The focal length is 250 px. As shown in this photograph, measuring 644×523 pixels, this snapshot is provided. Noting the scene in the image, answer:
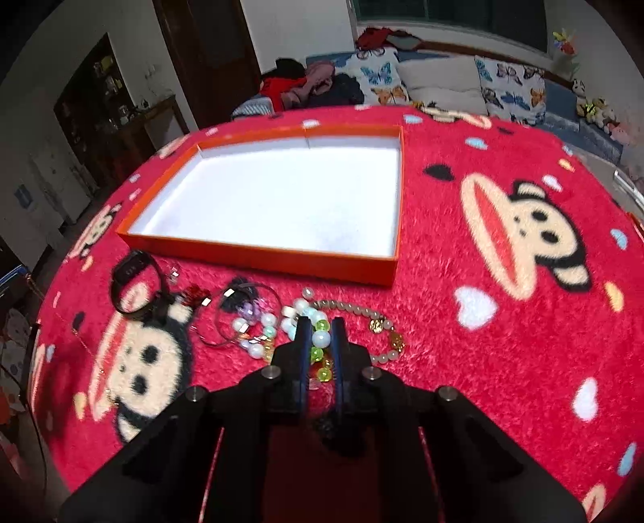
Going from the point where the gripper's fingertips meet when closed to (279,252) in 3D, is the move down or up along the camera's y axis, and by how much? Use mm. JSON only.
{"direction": "up", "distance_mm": 43}

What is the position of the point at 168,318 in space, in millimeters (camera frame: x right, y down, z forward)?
(-125, 45, 167)

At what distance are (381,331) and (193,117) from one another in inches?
106.93

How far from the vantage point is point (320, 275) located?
16.5 centimetres

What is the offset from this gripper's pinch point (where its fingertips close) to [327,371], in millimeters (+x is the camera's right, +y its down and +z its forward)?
(2, 24, 0)

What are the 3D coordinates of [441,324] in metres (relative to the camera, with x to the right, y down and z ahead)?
(0.072, 0.038, 0.135)

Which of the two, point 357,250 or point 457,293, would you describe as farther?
point 357,250

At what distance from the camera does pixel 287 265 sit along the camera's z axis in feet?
0.543

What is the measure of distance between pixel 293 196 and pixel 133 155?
2.244 metres

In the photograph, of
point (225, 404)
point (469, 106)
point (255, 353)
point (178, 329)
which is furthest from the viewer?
point (469, 106)

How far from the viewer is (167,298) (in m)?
0.170

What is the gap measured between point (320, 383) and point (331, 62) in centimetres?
175.2

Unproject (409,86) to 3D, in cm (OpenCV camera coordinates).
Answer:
(57.0, -115.3, 124.3)

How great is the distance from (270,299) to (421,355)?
0.347 ft

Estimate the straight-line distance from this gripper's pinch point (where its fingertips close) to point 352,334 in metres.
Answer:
0.023

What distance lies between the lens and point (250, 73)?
167.8 centimetres

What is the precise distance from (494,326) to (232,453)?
0.506 ft

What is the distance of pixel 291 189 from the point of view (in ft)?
0.779

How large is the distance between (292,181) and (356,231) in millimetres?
103

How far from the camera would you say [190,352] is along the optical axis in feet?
0.480

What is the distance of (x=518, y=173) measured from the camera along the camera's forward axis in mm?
206

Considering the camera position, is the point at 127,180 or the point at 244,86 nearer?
the point at 127,180

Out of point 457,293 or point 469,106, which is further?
point 469,106

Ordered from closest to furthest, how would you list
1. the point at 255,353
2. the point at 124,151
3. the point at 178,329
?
the point at 255,353 < the point at 178,329 < the point at 124,151

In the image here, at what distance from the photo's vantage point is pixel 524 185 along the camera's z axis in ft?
0.634

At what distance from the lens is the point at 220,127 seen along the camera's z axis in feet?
1.542

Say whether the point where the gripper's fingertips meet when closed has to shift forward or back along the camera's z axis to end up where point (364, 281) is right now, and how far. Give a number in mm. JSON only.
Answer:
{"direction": "forward", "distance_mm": 30}
